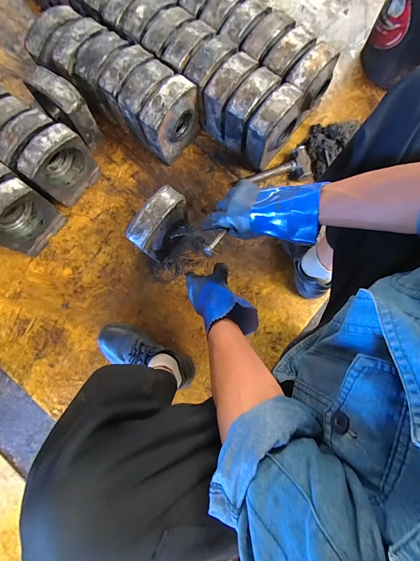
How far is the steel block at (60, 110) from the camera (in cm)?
79.3
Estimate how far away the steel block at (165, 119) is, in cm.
78.8
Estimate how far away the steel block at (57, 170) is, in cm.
76.5
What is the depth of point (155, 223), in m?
0.692
